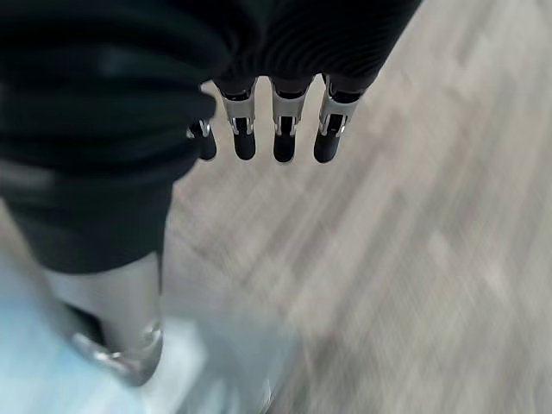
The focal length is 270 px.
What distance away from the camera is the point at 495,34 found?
0.78m

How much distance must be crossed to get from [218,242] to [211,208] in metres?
0.10

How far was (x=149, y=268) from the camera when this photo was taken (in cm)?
7.0

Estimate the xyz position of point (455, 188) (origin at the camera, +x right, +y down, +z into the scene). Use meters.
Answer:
(0.450, -0.072, 0.631)

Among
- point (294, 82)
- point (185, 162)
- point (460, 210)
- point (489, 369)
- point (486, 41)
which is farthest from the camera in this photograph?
point (486, 41)

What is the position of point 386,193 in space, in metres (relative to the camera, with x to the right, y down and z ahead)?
(0.301, -0.063, 0.654)

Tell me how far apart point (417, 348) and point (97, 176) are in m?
0.63

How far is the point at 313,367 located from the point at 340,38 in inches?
23.10

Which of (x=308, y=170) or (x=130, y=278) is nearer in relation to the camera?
(x=130, y=278)

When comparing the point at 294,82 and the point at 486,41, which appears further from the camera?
the point at 486,41

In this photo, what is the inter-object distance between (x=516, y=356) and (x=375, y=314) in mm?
249

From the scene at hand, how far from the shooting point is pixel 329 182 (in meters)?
0.69

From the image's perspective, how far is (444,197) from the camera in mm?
628

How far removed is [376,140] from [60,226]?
2.547 feet

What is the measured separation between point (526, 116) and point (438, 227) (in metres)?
0.39

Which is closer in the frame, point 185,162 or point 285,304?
point 185,162

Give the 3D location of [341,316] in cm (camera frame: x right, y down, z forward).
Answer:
(16.5, 20.0, 56.6)

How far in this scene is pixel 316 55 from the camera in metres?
0.07

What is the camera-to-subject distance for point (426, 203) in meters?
0.63

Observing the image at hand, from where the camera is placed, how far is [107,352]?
75 mm

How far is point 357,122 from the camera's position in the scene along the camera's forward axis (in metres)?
0.75

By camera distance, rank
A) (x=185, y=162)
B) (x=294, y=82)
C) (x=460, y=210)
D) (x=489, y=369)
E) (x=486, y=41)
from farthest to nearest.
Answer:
1. (x=486, y=41)
2. (x=460, y=210)
3. (x=489, y=369)
4. (x=294, y=82)
5. (x=185, y=162)

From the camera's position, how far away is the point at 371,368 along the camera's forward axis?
52.0 cm
